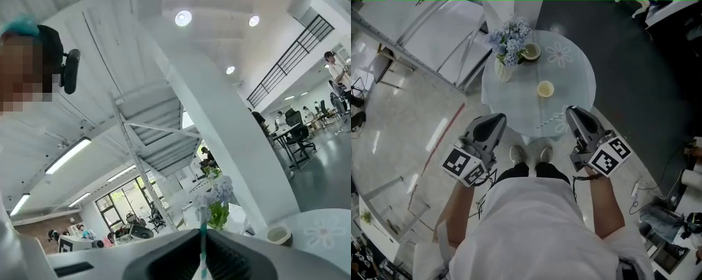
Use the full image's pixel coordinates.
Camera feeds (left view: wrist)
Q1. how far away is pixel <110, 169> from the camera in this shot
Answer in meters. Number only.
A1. 3.72

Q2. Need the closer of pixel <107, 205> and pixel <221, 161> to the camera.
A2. pixel <221, 161>

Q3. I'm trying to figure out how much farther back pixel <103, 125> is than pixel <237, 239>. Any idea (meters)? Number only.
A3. 2.25

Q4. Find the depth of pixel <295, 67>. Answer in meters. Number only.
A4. 3.04

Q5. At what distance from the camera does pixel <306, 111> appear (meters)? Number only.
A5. 3.13

